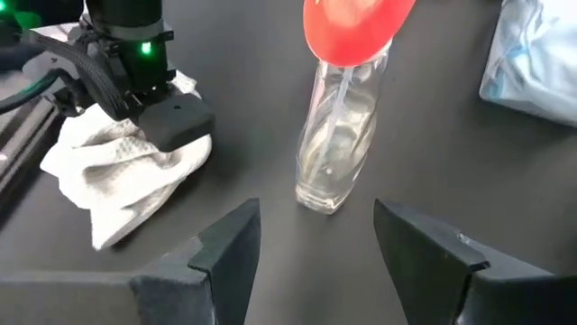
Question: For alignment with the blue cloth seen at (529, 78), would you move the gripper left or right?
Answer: right

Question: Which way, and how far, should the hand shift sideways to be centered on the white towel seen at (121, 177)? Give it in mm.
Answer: left 191

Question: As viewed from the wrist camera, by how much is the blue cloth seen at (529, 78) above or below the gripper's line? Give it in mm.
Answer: up 37

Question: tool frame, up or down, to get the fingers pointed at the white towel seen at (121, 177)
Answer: down

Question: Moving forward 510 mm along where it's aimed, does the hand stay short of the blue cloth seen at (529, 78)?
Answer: nope

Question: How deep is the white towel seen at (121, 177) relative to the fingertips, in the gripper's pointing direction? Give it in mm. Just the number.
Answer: 188

